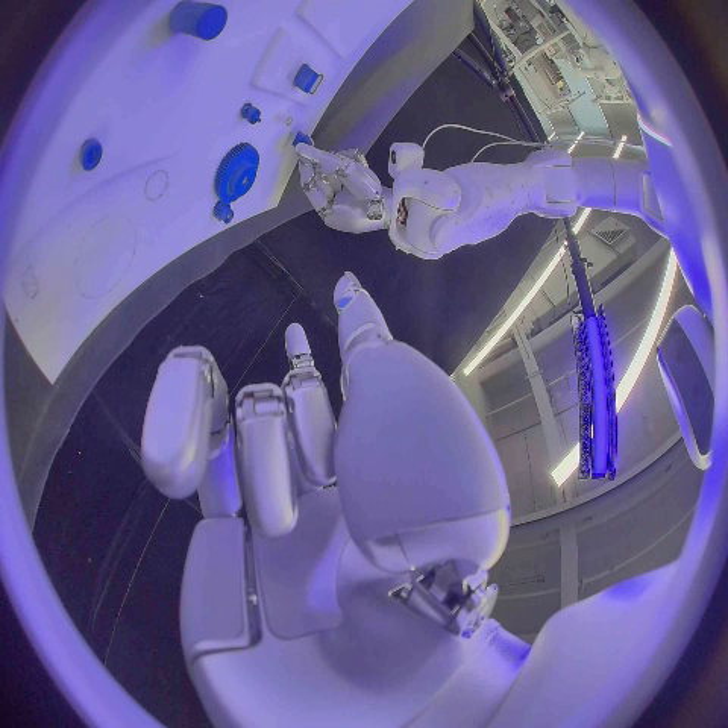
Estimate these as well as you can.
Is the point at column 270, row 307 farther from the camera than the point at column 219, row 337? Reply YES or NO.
YES

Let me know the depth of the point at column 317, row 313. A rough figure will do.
939 mm

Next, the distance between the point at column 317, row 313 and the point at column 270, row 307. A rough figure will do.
220 mm

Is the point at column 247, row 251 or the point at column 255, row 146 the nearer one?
The point at column 255, row 146

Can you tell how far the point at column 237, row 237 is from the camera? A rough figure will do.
288 mm

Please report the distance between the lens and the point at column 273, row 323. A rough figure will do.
824 mm

